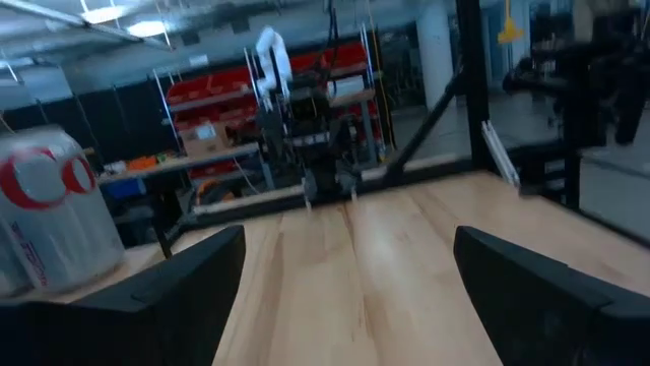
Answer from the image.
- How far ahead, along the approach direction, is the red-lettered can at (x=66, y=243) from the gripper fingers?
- 12.1 centimetres.
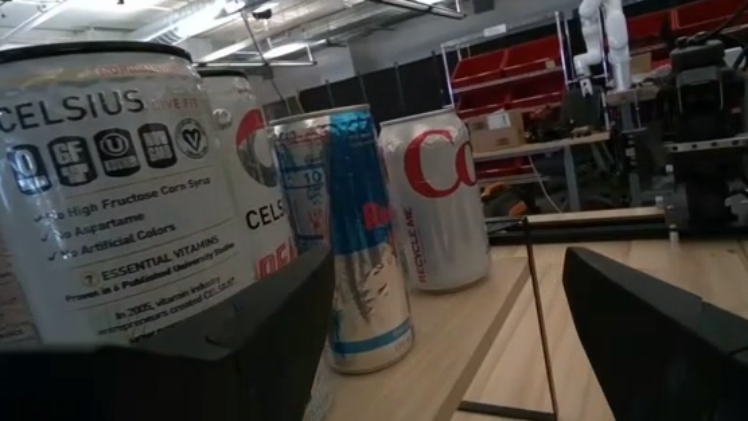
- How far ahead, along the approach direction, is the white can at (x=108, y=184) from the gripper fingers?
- 2.0 centimetres.
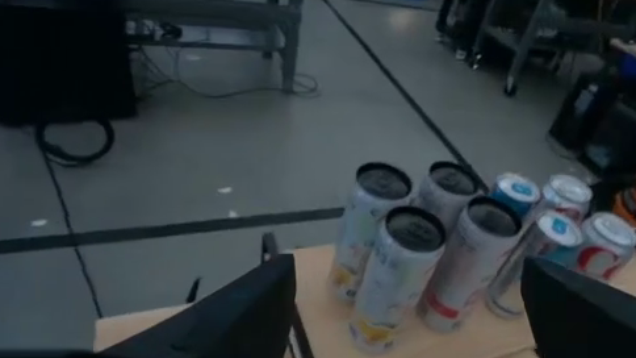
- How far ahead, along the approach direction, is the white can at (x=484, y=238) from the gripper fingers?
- 25.0 centimetres.
